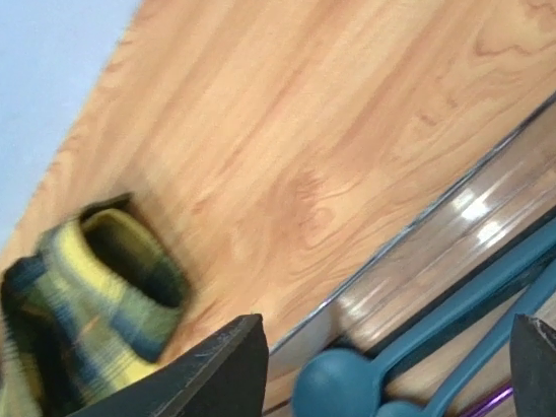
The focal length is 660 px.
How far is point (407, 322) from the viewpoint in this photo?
27.0cm

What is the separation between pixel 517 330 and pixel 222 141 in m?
0.222

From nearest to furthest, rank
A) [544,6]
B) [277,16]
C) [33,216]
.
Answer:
[544,6]
[277,16]
[33,216]

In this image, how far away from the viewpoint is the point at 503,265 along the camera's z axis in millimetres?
233

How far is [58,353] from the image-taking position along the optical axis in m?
0.447

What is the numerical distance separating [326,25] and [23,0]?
0.143 m

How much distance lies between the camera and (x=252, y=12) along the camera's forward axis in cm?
31.0

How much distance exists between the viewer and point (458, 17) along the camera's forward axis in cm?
24.0

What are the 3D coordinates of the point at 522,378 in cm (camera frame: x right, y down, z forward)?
(5.1, 3.6, 12.9)

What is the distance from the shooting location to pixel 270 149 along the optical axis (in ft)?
1.025

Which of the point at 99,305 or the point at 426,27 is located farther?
the point at 99,305

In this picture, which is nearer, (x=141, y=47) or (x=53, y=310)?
(x=141, y=47)

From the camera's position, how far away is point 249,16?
0.311 m

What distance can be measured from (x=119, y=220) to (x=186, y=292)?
0.174ft

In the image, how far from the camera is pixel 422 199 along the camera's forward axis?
0.261m

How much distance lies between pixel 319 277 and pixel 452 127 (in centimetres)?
9.6

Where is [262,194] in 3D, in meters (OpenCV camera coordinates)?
(-0.006, -0.006, 0.319)

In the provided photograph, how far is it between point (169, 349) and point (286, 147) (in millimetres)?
148

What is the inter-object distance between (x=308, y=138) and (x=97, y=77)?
15.6 cm

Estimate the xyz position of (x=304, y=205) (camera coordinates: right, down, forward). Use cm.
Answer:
(1.3, -0.1, 30.2)

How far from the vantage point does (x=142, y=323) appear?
14.07 inches

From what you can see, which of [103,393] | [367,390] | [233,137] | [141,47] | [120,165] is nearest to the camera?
[367,390]

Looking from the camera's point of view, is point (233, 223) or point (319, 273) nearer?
point (319, 273)
